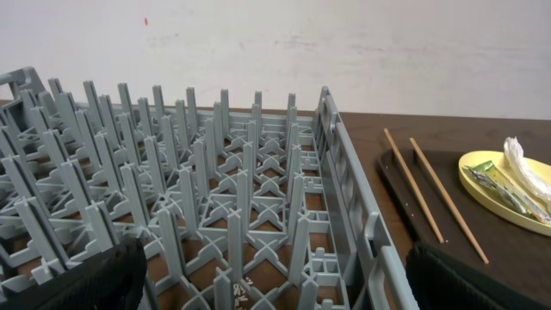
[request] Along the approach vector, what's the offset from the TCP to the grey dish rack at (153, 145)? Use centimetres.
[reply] 20.4 cm
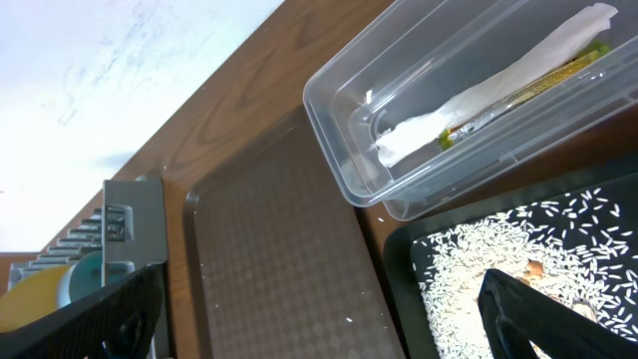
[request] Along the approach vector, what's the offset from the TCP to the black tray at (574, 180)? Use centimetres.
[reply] 14.9 cm
